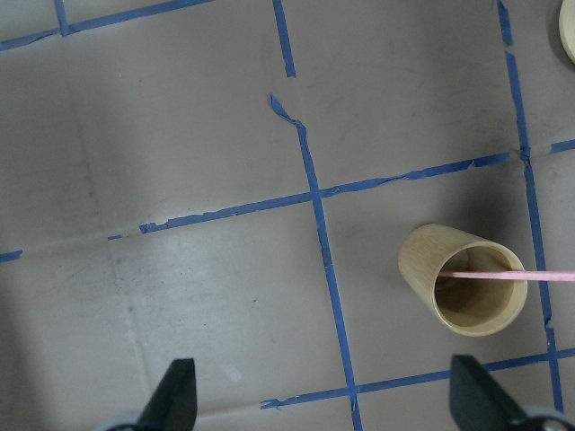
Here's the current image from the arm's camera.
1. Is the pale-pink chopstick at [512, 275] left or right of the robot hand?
right
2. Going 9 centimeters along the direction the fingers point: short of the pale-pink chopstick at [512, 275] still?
yes
